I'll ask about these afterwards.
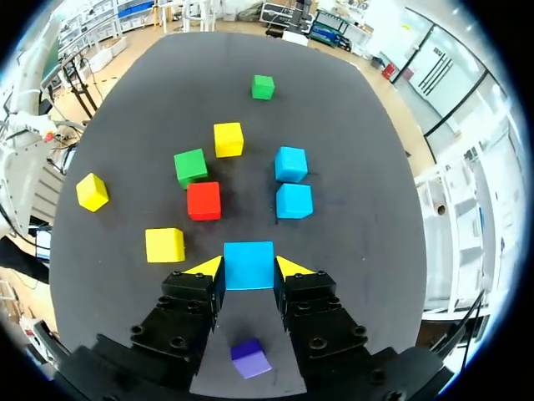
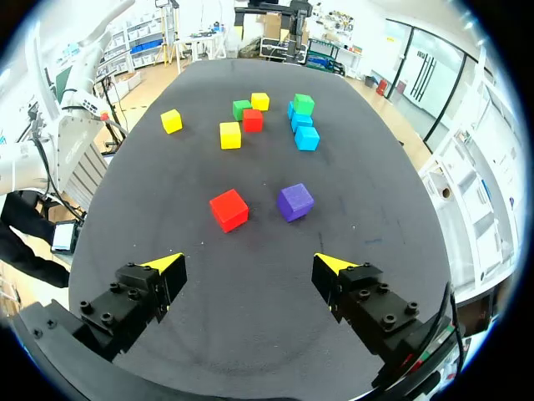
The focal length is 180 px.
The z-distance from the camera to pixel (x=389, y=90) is 268.7cm.
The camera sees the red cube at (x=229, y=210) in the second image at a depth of 17.6cm.
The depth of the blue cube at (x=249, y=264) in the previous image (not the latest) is 9.9cm.
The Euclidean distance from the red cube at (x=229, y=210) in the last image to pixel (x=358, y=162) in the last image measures 24.6cm.
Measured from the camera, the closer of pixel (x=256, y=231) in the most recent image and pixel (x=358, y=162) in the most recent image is pixel (x=256, y=231) in the most recent image.
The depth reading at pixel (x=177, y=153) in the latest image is 25.8cm.
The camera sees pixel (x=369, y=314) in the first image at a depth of 16.1cm.
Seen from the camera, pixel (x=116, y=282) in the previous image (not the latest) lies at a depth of 13.3cm.
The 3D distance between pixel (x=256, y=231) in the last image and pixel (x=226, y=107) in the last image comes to 27.7cm.
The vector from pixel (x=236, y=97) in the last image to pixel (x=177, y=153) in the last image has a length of 21.0cm.
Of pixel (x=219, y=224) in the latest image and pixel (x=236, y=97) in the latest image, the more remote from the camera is pixel (x=236, y=97) in the latest image.
